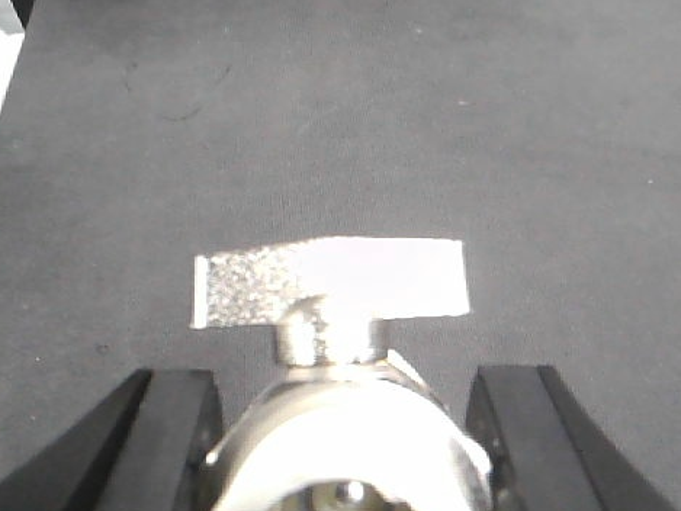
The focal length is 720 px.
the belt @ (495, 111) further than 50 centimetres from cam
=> yes
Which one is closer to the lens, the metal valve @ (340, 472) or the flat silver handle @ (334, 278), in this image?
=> metal valve
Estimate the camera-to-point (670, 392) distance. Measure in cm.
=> 48.1
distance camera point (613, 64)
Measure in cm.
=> 69.2
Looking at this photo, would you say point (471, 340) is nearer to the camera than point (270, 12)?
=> yes
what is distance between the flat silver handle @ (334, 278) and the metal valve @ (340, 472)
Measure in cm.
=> 4.0
